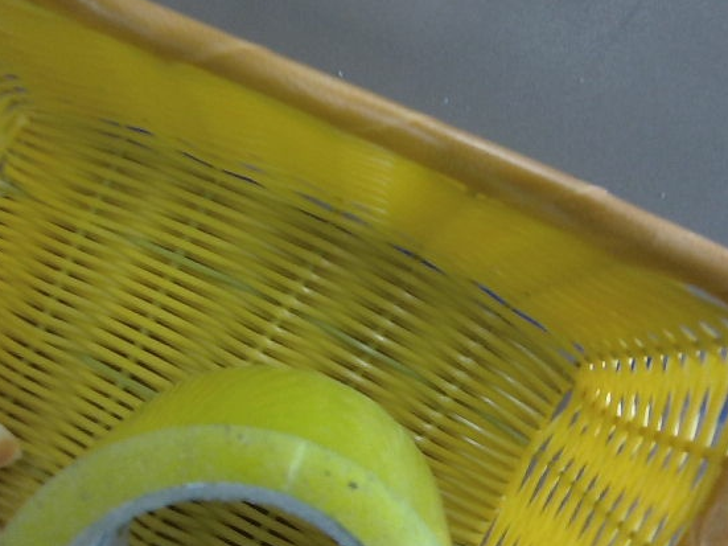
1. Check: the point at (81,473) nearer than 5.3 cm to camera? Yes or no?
No
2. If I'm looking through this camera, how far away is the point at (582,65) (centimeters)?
20.4
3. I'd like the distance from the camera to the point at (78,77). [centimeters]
18.9
